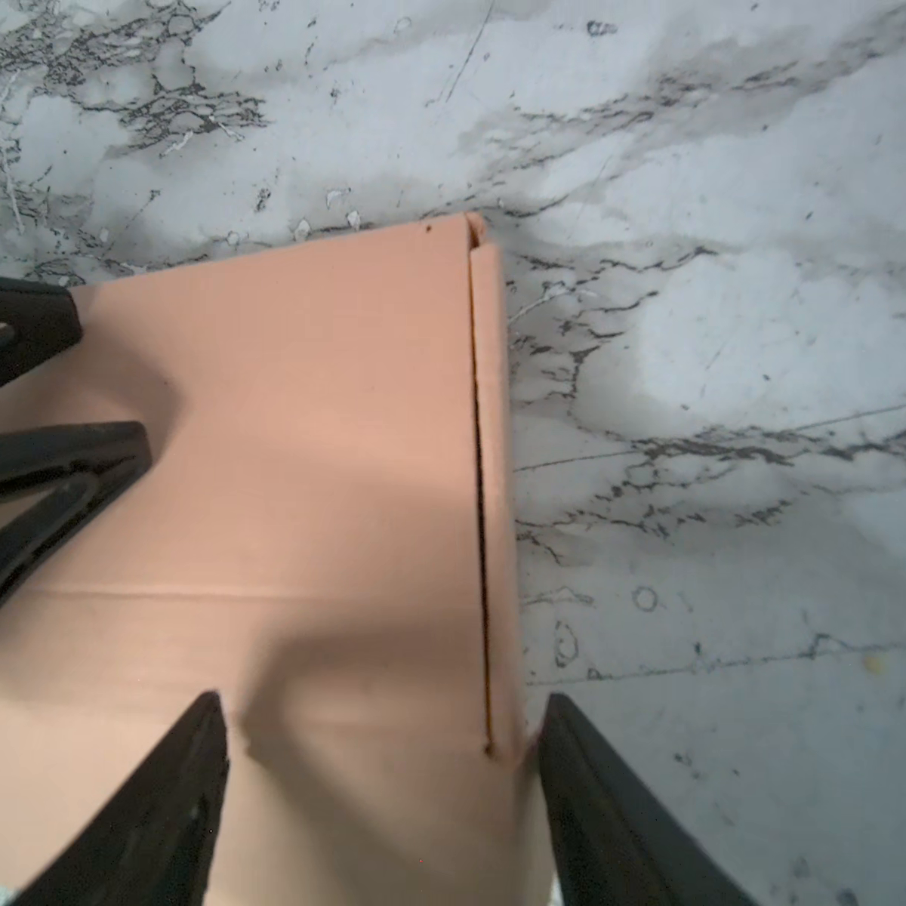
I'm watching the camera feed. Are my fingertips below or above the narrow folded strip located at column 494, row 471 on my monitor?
The fingertips appear below the narrow folded strip located at column 494, row 471 in the picture.
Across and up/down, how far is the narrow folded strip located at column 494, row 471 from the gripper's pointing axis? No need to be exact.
Move the gripper 2 cm right and 4 cm up.
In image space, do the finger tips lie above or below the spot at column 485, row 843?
In the frame, the finger tips are above the spot at column 485, row 843.
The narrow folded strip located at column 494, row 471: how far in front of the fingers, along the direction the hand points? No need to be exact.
2 cm ahead.
